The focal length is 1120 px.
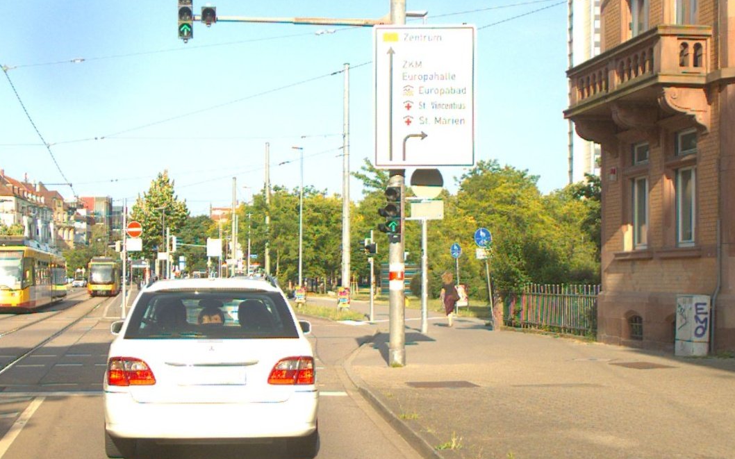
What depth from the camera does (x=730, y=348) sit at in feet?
65.0

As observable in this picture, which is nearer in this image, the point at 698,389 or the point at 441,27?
the point at 698,389

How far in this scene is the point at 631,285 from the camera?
2379 centimetres

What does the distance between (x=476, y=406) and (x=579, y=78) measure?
526 inches

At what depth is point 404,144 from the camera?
20.0 meters

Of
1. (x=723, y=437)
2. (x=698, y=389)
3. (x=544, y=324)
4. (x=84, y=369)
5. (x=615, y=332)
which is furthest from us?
(x=544, y=324)

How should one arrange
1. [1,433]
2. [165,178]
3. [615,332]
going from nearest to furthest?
1. [1,433]
2. [615,332]
3. [165,178]

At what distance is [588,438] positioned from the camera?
32.5 ft

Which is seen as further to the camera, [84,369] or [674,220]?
[674,220]

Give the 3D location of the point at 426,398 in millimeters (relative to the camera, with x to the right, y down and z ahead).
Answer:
(687, 1869, 13110)

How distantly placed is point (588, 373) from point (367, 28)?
691cm

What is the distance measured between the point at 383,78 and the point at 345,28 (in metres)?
1.08

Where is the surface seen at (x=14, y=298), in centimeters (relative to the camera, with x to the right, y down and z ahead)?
(-1587, 297, 4921)

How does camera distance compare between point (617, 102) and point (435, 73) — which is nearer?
point (435, 73)

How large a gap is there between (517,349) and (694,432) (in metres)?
12.6

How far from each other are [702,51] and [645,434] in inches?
475

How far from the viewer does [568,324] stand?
27422mm

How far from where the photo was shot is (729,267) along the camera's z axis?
1993 centimetres

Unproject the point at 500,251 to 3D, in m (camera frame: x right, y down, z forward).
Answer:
(3.69, 0.61, 31.93)

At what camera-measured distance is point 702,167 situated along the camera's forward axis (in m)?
21.0

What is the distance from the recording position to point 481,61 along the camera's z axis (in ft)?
65.8

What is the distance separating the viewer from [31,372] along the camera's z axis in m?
17.7

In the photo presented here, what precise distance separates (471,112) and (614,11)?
20.9ft
